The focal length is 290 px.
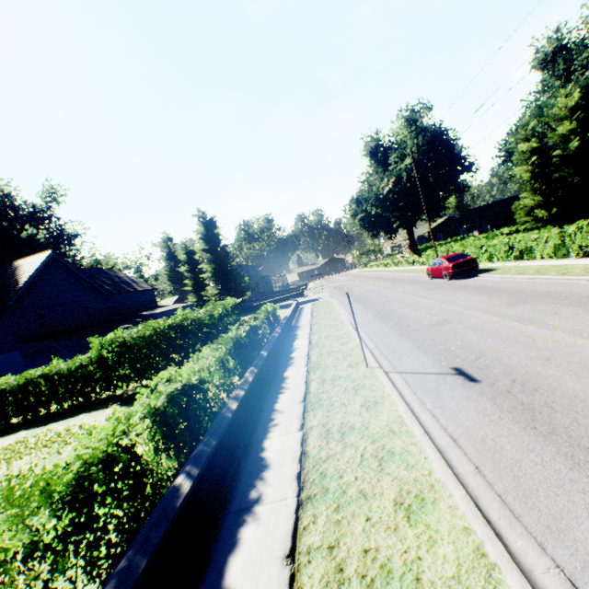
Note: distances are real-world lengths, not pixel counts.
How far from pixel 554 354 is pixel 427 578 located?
19.0 ft

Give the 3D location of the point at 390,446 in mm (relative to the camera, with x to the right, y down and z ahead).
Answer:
(1533, 2428, 4695)

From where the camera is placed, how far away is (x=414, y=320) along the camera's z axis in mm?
12320

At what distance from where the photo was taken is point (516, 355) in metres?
6.75

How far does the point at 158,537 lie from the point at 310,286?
205 ft

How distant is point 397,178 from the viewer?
44.0 meters

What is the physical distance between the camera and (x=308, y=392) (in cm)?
775

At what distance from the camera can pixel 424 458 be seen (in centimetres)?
423

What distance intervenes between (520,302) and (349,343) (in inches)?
250

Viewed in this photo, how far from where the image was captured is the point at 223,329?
13.5 metres

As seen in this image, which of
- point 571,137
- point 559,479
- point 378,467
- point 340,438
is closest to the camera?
point 559,479

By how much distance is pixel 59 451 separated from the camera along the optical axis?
8.76 m

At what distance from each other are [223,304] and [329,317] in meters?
7.24

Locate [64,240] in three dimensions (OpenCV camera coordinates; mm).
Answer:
(-33405, -7832, 42844)

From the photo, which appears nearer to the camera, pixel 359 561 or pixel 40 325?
pixel 359 561

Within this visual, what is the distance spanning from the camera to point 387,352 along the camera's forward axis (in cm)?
948

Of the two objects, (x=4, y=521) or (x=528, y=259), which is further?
(x=528, y=259)

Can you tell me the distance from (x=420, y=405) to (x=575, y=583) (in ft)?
11.1

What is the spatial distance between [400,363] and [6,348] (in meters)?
28.0

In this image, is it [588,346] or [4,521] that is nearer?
[4,521]

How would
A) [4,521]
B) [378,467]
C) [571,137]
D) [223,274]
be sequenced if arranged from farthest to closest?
[223,274], [571,137], [378,467], [4,521]

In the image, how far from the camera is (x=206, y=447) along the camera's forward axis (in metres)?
4.86

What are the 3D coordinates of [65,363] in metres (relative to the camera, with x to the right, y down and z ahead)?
(-10.67, 3.24, 13.74)
